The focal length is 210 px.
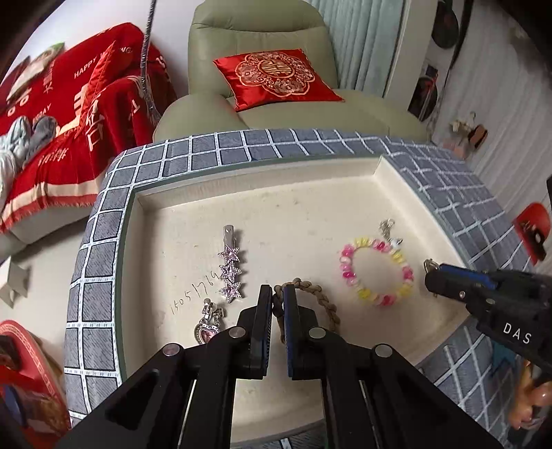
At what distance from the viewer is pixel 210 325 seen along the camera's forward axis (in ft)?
0.429

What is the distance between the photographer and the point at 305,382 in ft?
0.388

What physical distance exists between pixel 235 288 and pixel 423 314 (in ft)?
0.542

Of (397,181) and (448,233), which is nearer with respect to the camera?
(448,233)

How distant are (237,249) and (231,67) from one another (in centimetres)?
85.1

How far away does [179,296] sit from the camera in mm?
146

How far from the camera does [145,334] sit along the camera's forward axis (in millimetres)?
122

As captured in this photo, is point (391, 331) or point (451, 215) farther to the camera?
point (451, 215)

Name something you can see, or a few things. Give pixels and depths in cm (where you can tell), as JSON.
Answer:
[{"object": "braided brown bracelet", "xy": [324, 300]}, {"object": "star hair clip", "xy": [230, 272], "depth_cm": 15.5}, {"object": "heart pendant", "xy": [206, 331], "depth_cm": 12.8}, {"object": "cream tray", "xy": [262, 169], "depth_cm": 20.5}, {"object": "red blanket", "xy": [69, 114]}, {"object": "green armchair", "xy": [262, 31]}]

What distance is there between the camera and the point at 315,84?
0.671 meters

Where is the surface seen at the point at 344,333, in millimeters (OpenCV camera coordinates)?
(49, 71, 139)

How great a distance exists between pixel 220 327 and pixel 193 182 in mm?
134

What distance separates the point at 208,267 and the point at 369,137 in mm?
340

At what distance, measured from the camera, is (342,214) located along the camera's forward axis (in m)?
0.210

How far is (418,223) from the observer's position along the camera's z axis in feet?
0.672

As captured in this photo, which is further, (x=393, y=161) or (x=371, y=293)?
(x=393, y=161)

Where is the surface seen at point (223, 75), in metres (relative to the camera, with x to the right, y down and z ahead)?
(-0.236, -0.685, 0.693)

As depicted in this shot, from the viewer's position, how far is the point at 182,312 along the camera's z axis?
13.9 cm
